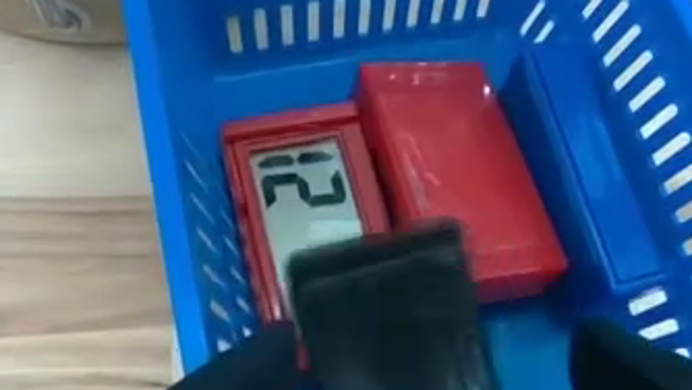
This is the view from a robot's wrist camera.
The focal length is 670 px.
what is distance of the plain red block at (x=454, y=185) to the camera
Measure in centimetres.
16 centimetres
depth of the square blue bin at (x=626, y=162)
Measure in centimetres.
15 centimetres
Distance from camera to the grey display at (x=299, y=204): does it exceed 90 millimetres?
yes
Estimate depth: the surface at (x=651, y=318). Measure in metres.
0.15 metres
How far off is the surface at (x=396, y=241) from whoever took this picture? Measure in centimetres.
14 centimetres
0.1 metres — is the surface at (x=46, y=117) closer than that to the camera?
no
